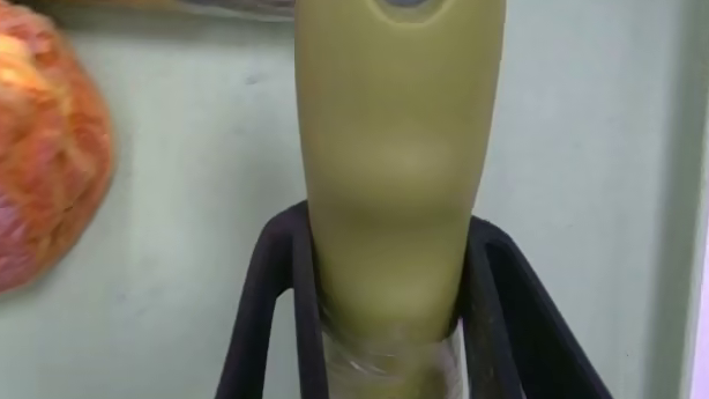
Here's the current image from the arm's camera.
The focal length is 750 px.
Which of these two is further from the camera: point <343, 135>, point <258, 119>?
Point <258, 119>

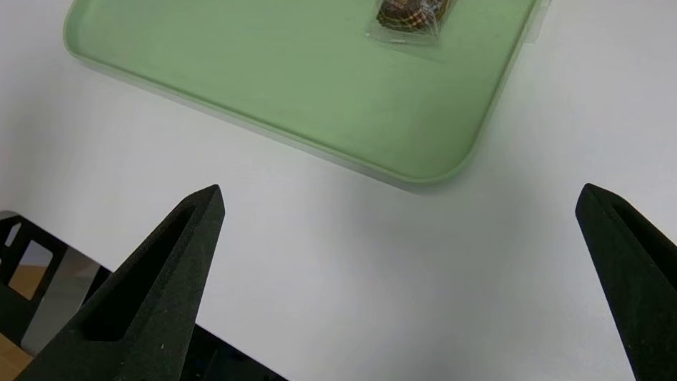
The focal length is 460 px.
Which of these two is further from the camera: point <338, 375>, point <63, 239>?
Point <63, 239>

